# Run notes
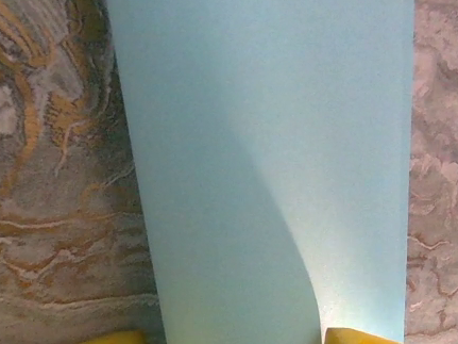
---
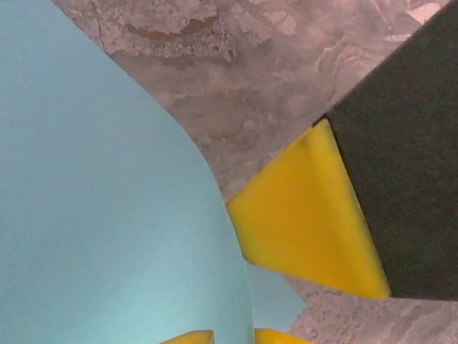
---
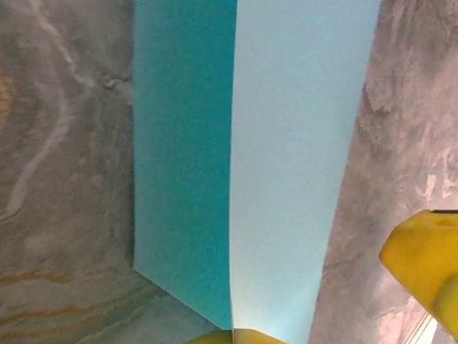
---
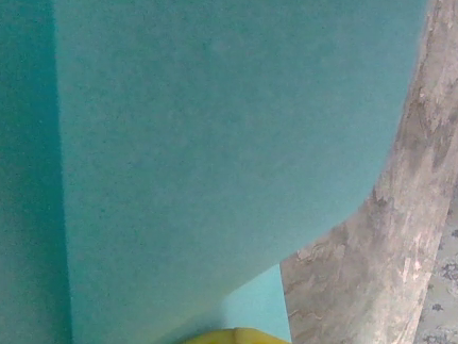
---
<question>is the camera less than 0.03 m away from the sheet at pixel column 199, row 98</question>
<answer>no</answer>
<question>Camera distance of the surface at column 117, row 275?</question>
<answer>0.061 m</answer>
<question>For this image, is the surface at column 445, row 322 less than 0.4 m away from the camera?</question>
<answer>no</answer>
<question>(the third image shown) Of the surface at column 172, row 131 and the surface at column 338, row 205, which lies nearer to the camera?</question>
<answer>the surface at column 172, row 131</answer>
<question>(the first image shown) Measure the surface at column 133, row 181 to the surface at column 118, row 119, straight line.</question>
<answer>0.013 m</answer>
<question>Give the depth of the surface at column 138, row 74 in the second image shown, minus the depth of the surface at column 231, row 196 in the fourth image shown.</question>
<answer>0.078 m</answer>
